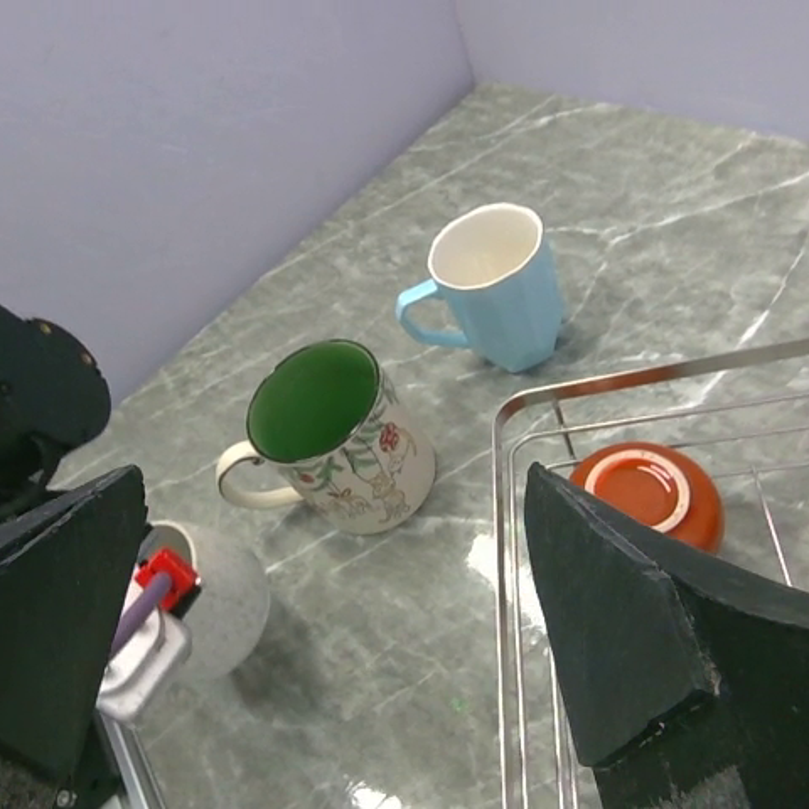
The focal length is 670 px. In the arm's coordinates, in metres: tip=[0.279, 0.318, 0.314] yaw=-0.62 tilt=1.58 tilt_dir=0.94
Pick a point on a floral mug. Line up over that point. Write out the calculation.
Floral mug: pixel (327, 420)
Going straight down, the gripper lands at: (581, 765)
Gap right in the image ≈ -0.138 m
Gap up in the image ≈ 0.250 m
Image right, in the arm's axes = (cos(yaw), sin(yaw)) = (cos(-0.62), sin(-0.62)) = (0.814, -0.581)
Image up, in the arm's axes = (-sin(yaw), cos(yaw)) = (0.581, 0.814)
Move = gap right · image right + gap up · image up = -0.138 · (0.814, -0.581) + 0.250 · (0.581, 0.814) = (0.033, 0.284) m
Target = tip + move = (0.279, 0.318) + (0.033, 0.284) = (0.312, 0.602) m
Length of the move = √(0.033² + 0.284²) = 0.286 m
Already lined up (within 0.02 m)? 0.286 ≥ 0.02, so no
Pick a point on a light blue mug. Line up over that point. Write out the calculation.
Light blue mug: pixel (492, 262)
Going straight down, the gripper lands at: (581, 765)
Gap right in the image ≈ 0.019 m, ignoring height (the point only appears left of the landing spot because of the viewpoint)
Gap up in the image ≈ 0.318 m
Image right, in the arm's axes = (cos(yaw), sin(yaw)) = (cos(-0.62), sin(-0.62)) = (0.814, -0.581)
Image up, in the arm's axes = (-sin(yaw), cos(yaw)) = (0.581, 0.814)
Move = gap right · image right + gap up · image up = 0.019 · (0.814, -0.581) + 0.318 · (0.581, 0.814) = (0.200, 0.248) m
Target = tip + move = (0.279, 0.318) + (0.200, 0.248) = (0.479, 0.566) m
Length of the move = √(0.200² + 0.248²) = 0.319 m
Already lined up (within 0.02 m)? 0.319 ≥ 0.02, so no
